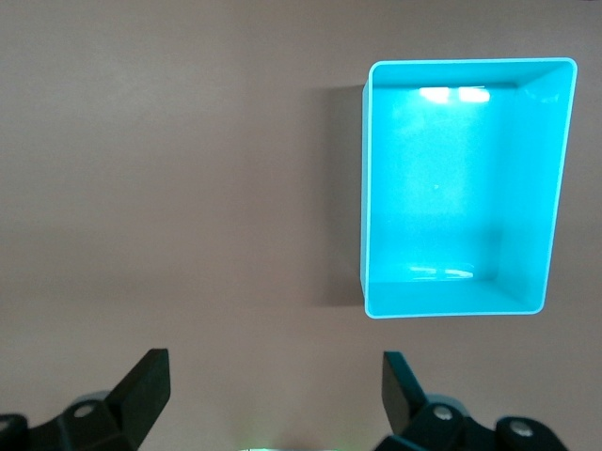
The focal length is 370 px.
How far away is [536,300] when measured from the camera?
48.8 centimetres

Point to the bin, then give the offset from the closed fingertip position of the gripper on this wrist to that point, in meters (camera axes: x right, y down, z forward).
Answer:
(461, 188), offset (0.250, -0.118, 0.385)

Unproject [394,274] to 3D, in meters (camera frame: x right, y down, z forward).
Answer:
(0.145, 0.076, 0.579)

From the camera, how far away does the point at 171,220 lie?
0.556 meters

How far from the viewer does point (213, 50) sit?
1.650ft

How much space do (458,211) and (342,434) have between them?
439 millimetres

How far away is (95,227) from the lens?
557mm

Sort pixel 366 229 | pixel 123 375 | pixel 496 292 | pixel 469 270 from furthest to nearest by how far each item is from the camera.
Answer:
pixel 123 375
pixel 469 270
pixel 496 292
pixel 366 229

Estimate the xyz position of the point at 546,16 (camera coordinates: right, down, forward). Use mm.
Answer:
(336, -290, 497)

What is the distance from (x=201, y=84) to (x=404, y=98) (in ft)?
0.951

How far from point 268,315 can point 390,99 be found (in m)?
0.382

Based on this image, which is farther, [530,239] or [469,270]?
[469,270]

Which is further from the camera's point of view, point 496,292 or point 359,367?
point 359,367

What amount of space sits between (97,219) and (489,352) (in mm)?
673

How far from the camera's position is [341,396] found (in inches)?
24.76

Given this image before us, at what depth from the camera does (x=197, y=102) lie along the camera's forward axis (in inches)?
20.41

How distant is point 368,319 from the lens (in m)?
0.597

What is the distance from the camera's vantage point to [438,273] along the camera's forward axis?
57.9 centimetres
